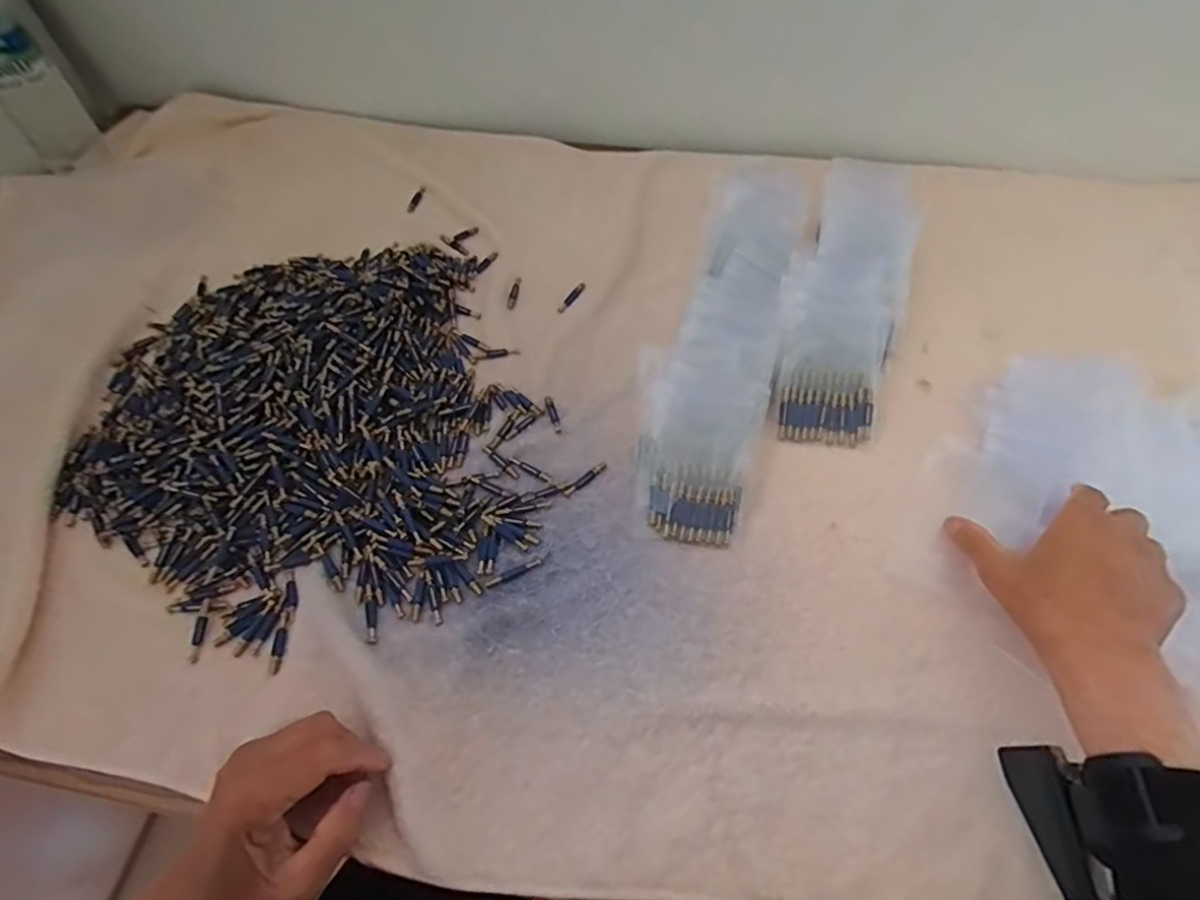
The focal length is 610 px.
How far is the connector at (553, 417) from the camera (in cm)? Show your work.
Edges: (545, 396), (560, 434)
True span ≈ 3.3 cm
Apparent span = √((560 − 545)² + (434 − 396)²) = 41 px
Distance = focal length × true span ÷ apparent span = 610 × 3.3 ÷ 41 = 49.1 cm
